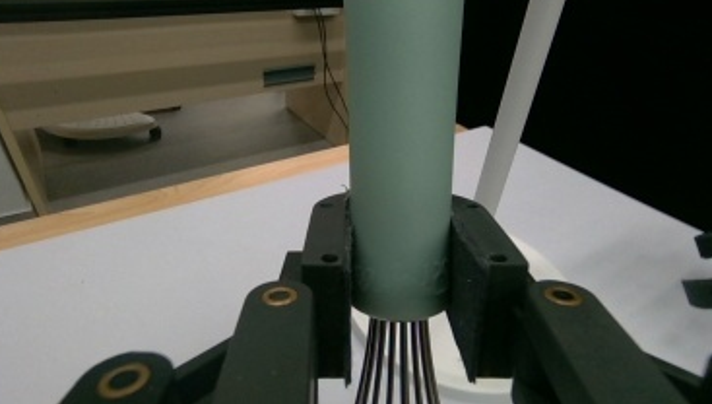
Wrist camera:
**camera to the surface at 41,377 distance pls
A) 0.280 m
B) 0.564 m
C) 0.397 m**
A) 0.280 m

**Depth of the surface at 105,280 from the viewer?
A) 0.711 m
B) 0.179 m
C) 0.357 m
D) 1.416 m**
C) 0.357 m

**Guess how far the surface at 377,206 is from the lens.
A) 0.029 m
B) 0.042 m
C) 0.060 m
D) 0.086 m**
D) 0.086 m

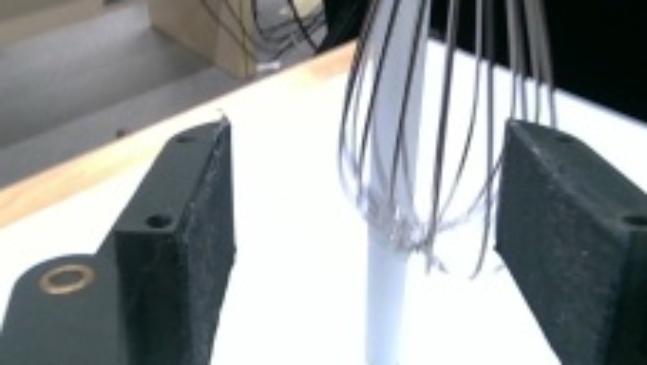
**camera to the surface at 35,12 distance pls
A) 1.887 m
B) 3.786 m
C) 1.333 m
D) 2.673 m**
C) 1.333 m

**Depth of the surface at 143,95 from the viewer?
A) 0.451 m
B) 1.728 m
C) 0.883 m
D) 0.231 m**
B) 1.728 m

**Guess how far the surface at 101,89 is from the lens.
A) 0.395 m
B) 1.752 m
C) 0.187 m
D) 0.832 m**
B) 1.752 m

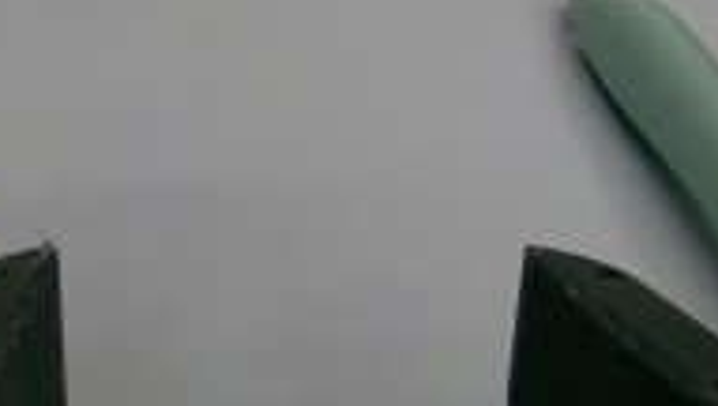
**camera to the surface at 144,253 distance pls
A) 1.015 m
B) 0.169 m
C) 0.307 m
D) 0.558 m**
B) 0.169 m

**Depth of the surface at 389,265 from the viewer?
A) 0.316 m
B) 0.184 m**
B) 0.184 m

**Guess how far the surface at 573,103 is from the lens.
A) 0.114 m
B) 0.241 m**
B) 0.241 m

